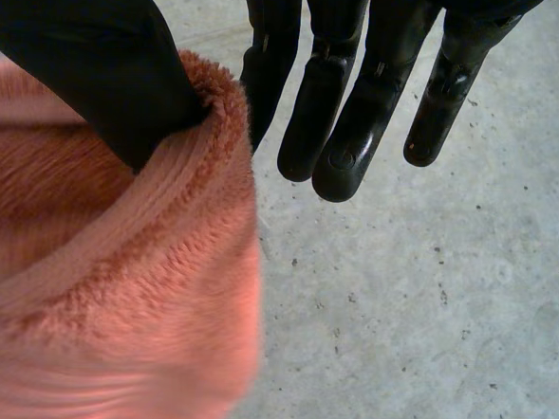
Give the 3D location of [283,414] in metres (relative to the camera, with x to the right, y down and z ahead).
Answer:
(0.005, 0.288, 0.521)

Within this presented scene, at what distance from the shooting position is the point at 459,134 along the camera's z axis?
711 millimetres

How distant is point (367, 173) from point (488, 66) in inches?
15.41

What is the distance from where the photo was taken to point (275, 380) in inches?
20.72

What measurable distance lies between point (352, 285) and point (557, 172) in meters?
0.538

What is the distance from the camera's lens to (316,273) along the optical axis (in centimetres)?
57.3

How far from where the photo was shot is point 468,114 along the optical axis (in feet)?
2.385

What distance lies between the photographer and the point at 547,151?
0.772 metres

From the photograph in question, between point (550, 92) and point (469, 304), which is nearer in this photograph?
point (469, 304)

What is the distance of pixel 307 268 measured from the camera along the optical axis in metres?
0.570

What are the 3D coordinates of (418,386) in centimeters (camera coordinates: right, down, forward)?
(22.1, 28.3, 59.1)

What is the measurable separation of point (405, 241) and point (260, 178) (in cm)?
26.9

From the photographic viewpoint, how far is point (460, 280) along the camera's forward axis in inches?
25.63

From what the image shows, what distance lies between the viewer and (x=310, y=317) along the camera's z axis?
558 mm

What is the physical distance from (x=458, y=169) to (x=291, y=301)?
0.407 m

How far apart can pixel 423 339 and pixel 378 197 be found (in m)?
0.245

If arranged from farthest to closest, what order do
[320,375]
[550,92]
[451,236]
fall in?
[550,92] → [451,236] → [320,375]

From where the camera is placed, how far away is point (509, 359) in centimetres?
65.1

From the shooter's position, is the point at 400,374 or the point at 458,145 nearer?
the point at 400,374

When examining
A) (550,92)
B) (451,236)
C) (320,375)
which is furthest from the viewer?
(550,92)

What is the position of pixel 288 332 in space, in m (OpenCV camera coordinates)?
(0.013, 0.179, 0.544)

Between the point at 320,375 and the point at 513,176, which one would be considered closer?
the point at 320,375

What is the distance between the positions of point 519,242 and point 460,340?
0.768 ft
